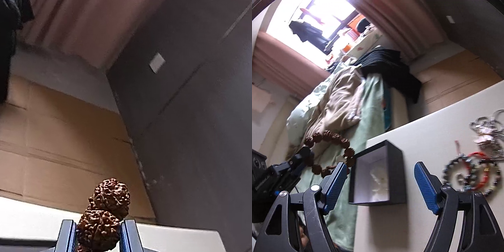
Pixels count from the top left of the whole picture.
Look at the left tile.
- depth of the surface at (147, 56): 151.7 cm
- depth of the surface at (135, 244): 9.9 cm
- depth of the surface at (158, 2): 153.3 cm
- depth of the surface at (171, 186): 108.1 cm
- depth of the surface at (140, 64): 155.4 cm
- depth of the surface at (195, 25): 126.4 cm
